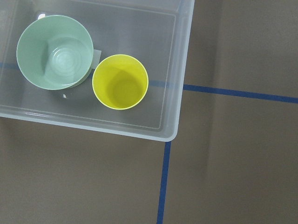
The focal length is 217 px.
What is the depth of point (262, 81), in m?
0.378
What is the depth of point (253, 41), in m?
0.384
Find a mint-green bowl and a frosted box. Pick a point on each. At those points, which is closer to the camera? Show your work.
Mint-green bowl: at (55, 51), depth ~ 37.8 cm
Frosted box: at (183, 70), depth ~ 28.0 cm
Depths: 28.0 < 37.8
Closer to the camera: frosted box
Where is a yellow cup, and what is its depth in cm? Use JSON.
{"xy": [119, 81], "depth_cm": 36.7}
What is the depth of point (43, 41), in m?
0.371
